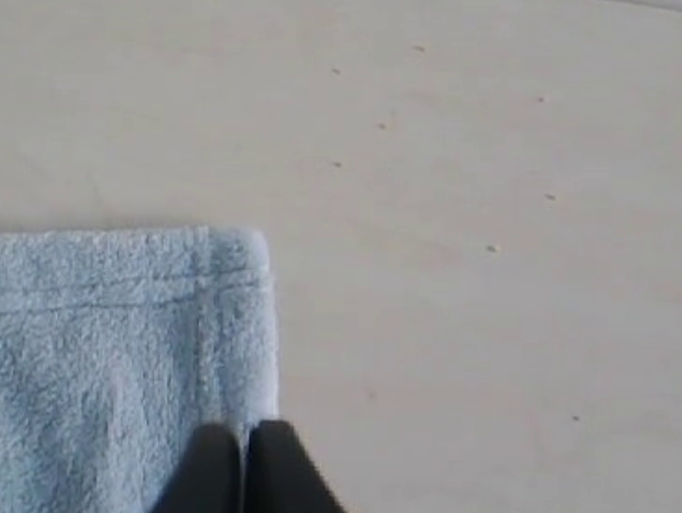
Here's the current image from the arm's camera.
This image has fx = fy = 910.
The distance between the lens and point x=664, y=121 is 32.2 cm.
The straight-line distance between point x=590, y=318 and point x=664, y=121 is 8.2 cm.
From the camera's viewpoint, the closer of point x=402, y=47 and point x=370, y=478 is point x=370, y=478.
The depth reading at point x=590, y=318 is 28.4 cm.
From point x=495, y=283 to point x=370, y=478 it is 7.2 cm.
